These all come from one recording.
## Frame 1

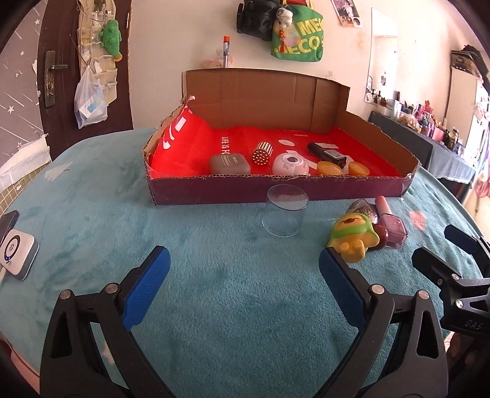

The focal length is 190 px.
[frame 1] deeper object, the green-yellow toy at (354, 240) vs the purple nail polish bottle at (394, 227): purple nail polish bottle
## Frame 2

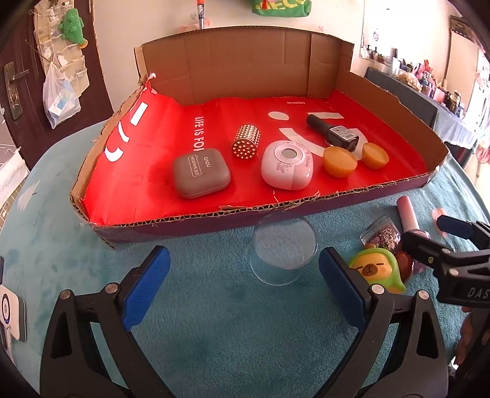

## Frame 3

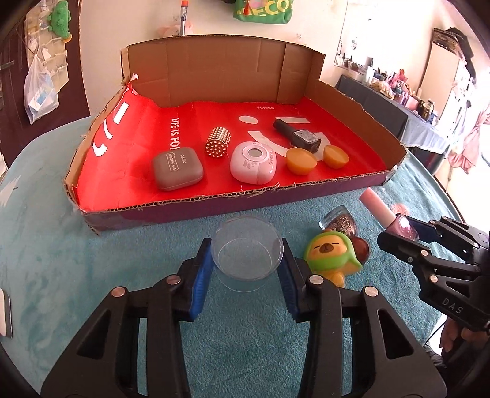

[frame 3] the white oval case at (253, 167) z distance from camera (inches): 6.8
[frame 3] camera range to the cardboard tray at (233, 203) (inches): 5.6
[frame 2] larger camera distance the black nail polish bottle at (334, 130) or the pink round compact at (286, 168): black nail polish bottle
